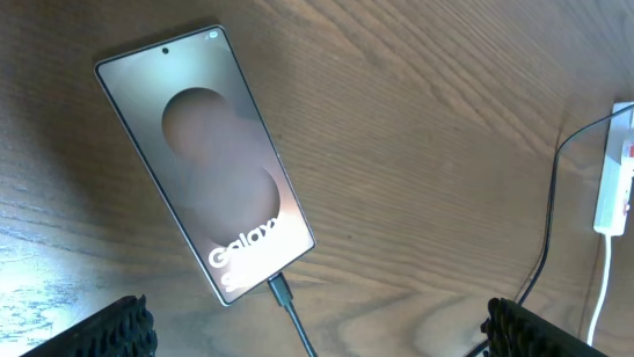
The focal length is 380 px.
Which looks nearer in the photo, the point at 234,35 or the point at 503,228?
the point at 234,35

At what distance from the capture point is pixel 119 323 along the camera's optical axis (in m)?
0.08

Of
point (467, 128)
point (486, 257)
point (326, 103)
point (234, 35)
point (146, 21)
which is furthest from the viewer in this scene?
point (486, 257)

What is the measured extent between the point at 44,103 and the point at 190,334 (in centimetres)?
15.7

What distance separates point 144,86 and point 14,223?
0.10 meters

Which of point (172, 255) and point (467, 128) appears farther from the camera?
point (467, 128)

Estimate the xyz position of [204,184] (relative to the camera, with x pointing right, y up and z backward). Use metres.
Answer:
(-0.069, -0.004, -0.234)

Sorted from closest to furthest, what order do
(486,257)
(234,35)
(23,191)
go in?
1. (23,191)
2. (234,35)
3. (486,257)

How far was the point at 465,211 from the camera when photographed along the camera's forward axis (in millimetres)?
390

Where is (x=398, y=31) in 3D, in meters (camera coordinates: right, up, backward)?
(0.070, 0.127, -0.325)

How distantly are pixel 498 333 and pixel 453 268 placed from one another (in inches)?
12.45

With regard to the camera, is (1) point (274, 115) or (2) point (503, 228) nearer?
(1) point (274, 115)

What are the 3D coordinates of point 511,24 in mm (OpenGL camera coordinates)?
(219, 173, -418)

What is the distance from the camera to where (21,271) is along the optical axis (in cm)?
19.3

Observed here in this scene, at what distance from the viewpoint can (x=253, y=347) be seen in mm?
266

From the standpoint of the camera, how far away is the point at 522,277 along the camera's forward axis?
0.46m

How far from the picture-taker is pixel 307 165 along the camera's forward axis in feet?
0.93

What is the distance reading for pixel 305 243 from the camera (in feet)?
0.90

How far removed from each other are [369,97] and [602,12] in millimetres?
482

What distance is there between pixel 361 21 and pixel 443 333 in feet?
1.02

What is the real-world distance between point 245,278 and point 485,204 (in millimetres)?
285

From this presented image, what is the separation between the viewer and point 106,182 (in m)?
0.21

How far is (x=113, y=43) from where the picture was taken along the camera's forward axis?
8.31 inches
